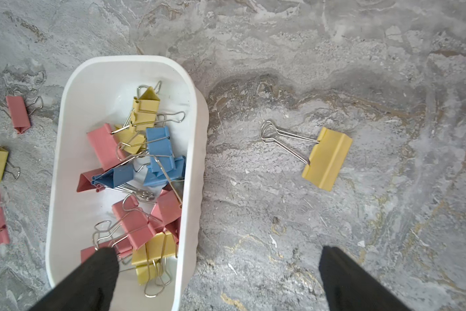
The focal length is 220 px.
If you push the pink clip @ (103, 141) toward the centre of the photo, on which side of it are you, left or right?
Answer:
left
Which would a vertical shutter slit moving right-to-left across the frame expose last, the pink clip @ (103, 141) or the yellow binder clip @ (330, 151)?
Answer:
the pink clip
